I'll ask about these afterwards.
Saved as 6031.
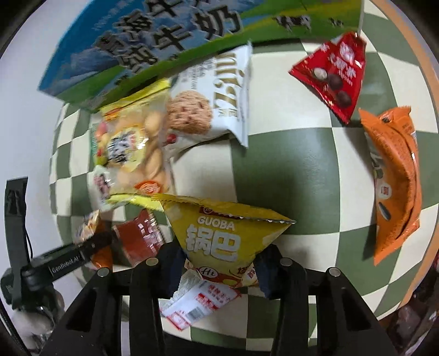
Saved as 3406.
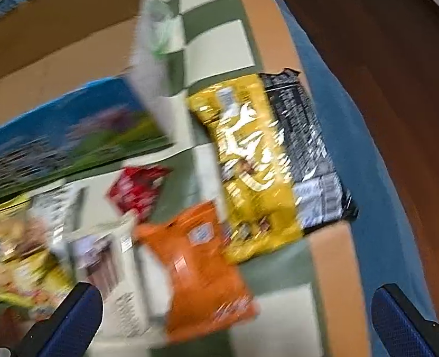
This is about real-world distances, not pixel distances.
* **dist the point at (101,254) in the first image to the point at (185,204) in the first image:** 15cm.
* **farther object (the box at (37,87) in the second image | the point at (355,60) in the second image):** The point at (355,60) in the second image.
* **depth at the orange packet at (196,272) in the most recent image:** 29cm.
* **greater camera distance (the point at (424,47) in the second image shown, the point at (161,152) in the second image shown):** The point at (424,47) in the second image shown.
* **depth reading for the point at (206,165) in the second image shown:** 32cm.
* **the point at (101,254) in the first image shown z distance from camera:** 16cm.
